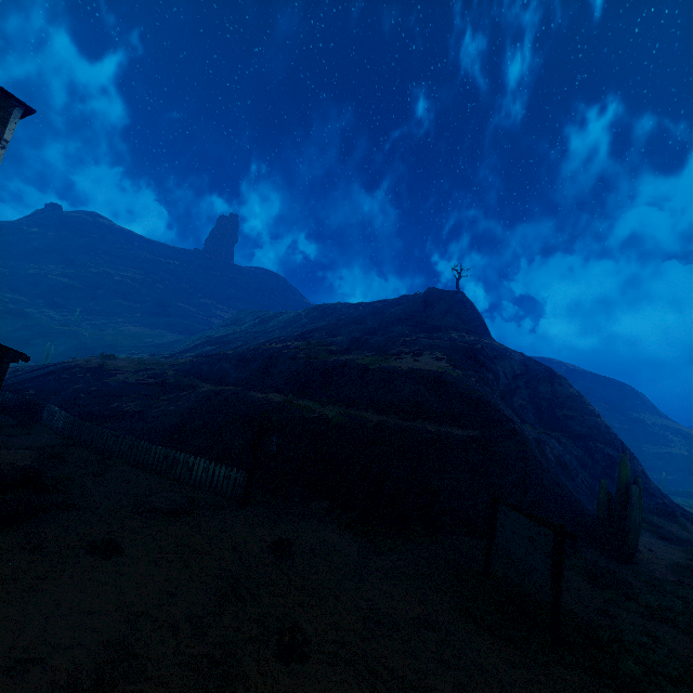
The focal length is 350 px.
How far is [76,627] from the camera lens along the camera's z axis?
501 centimetres

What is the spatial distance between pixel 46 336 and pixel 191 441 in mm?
71068

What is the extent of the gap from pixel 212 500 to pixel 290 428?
4.51 m

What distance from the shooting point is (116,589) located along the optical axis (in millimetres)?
6047

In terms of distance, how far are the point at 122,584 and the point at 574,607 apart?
10.4m

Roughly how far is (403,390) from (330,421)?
511 cm

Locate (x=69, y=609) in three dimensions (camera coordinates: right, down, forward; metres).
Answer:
(-4.27, 4.05, 5.34)

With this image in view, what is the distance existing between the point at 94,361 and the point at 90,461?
19.9 meters

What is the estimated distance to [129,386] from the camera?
25.8 m

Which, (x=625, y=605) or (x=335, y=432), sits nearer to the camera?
(x=625, y=605)

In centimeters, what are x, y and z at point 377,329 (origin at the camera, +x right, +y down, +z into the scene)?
(352, -191, 3953)

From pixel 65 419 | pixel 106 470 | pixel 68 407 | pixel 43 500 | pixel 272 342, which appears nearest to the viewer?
pixel 43 500

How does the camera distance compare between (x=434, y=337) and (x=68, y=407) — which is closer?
(x=68, y=407)

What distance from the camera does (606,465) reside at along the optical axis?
88.0ft

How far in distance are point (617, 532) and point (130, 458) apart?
20.3 meters

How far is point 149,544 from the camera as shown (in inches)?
311

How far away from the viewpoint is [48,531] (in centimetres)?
762

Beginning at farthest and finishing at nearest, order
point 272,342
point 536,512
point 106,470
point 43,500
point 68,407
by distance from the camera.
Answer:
point 272,342
point 68,407
point 536,512
point 106,470
point 43,500

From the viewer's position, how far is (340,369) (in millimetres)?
21734

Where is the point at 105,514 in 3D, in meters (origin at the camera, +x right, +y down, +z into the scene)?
(-6.30, 4.40, 9.06)

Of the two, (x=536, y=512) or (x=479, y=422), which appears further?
(x=479, y=422)

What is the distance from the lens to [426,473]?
1370 cm

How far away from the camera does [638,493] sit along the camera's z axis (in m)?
13.6
